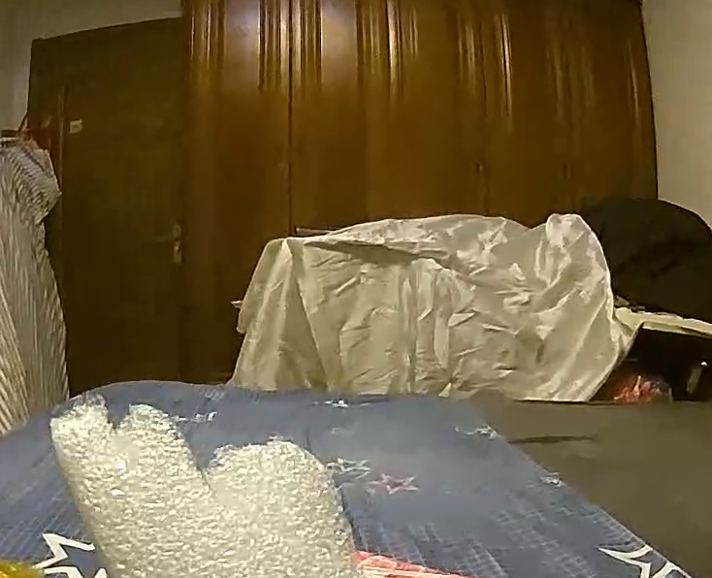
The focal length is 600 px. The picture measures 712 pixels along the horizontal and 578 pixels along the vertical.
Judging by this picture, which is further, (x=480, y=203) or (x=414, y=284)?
(x=480, y=203)

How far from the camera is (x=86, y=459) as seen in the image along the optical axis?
99mm

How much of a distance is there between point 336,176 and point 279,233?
296mm

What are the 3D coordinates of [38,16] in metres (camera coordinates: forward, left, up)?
(2.612, 1.540, 1.559)

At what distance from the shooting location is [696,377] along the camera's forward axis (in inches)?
59.04

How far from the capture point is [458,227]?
6.402 feet

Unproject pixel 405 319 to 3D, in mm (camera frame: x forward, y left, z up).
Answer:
(1664, -138, -82)

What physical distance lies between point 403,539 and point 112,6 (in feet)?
9.760

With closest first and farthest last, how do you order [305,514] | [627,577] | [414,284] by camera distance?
[305,514]
[627,577]
[414,284]

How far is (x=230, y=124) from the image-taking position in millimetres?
2184

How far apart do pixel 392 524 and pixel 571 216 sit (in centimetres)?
159.6

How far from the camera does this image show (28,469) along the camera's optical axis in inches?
26.73

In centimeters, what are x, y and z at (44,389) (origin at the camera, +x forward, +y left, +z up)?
(198.6, 115.0, -32.5)

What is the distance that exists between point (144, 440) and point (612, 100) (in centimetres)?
261.9

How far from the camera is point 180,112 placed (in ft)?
8.750

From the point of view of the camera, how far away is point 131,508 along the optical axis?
95 millimetres

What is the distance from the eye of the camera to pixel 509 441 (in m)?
0.998

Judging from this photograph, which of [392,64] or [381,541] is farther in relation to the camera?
[392,64]

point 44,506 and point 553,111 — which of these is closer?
point 44,506

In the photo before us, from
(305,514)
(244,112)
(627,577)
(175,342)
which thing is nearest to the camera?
(305,514)

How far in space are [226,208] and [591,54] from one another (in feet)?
5.422

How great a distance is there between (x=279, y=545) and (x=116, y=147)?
2.880 m

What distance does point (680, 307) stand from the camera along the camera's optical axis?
1646 mm
